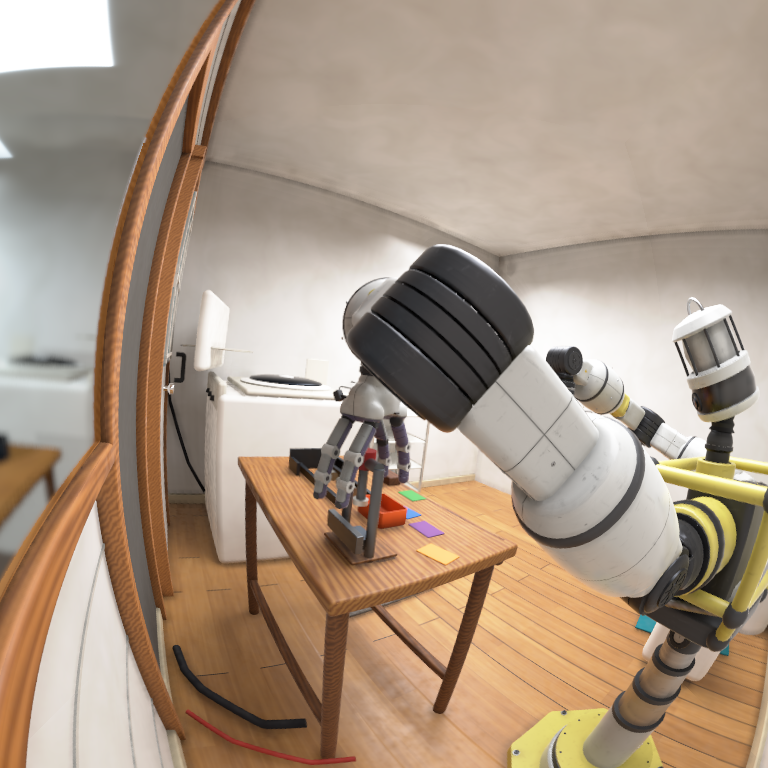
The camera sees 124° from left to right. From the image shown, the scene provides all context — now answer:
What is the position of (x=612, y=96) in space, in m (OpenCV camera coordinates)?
(1.096, -1.379, 1.056)

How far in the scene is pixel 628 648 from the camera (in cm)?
111.1

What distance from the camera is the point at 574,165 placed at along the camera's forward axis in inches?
69.22

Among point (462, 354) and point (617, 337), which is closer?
point (462, 354)

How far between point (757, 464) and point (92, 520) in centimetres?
150.4

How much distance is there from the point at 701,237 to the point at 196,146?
137.26 inches

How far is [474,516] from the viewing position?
2901 millimetres

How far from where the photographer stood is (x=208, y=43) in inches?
15.72

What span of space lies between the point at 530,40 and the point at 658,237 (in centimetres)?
223.2

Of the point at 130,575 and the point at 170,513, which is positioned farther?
the point at 170,513

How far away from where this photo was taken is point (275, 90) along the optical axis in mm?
1409

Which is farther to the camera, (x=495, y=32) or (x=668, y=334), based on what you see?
(x=668, y=334)

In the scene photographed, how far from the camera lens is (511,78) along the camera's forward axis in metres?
1.168

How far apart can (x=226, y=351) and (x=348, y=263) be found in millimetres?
1243

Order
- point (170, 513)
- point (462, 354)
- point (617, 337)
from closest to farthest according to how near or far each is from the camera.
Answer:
point (462, 354), point (170, 513), point (617, 337)

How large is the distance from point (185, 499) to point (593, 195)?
3811mm

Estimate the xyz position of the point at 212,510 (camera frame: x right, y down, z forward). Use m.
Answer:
(-1.022, 0.754, 1.864)

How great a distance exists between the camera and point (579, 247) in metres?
2.966

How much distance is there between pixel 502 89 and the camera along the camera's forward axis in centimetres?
126.3

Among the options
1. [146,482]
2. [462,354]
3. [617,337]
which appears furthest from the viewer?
[617,337]

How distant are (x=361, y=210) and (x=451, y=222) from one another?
0.875 m

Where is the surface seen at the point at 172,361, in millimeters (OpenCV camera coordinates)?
(-1511, -161, 2236)

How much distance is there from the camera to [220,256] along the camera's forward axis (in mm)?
2328
